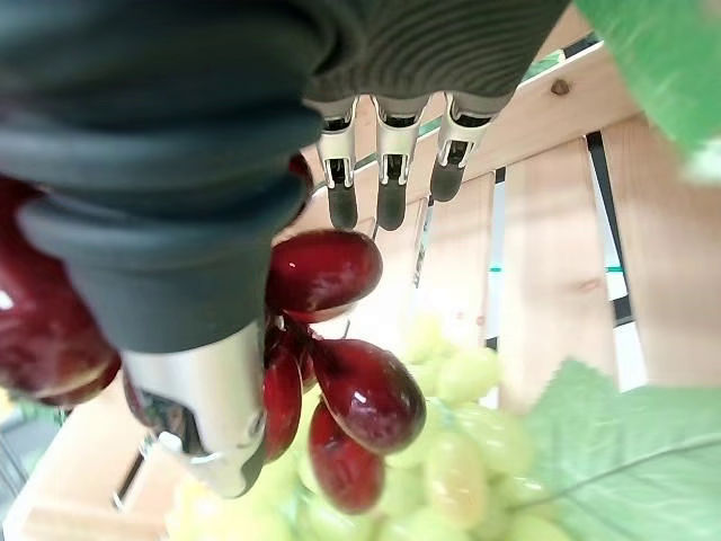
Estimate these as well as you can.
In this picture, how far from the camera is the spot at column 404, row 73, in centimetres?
7.8 centimetres.
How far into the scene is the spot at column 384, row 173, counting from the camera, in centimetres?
16.4 centimetres.
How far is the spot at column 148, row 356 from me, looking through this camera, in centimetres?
6.4 centimetres.
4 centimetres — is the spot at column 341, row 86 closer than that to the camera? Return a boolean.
False
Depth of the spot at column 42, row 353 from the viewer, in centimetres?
6.9 centimetres.
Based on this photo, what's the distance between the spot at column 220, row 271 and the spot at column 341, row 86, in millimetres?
51 millimetres.
